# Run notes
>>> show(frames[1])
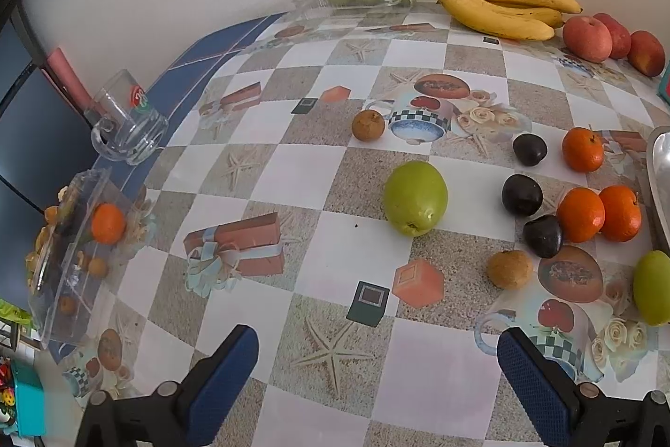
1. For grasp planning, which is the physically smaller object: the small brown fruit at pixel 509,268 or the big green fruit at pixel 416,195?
small brown fruit
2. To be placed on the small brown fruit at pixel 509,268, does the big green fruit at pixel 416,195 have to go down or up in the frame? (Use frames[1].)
down
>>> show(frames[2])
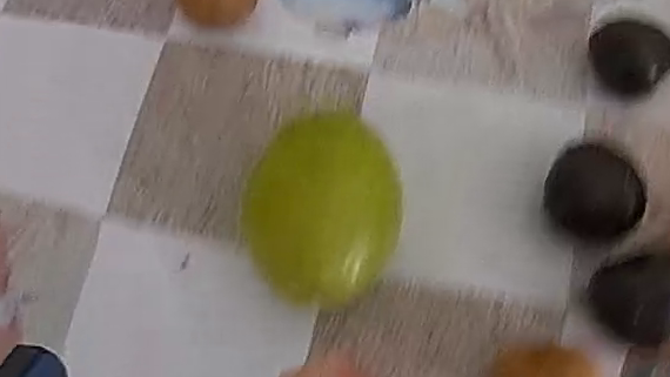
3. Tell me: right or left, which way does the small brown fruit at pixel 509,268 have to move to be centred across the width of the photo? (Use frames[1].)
left
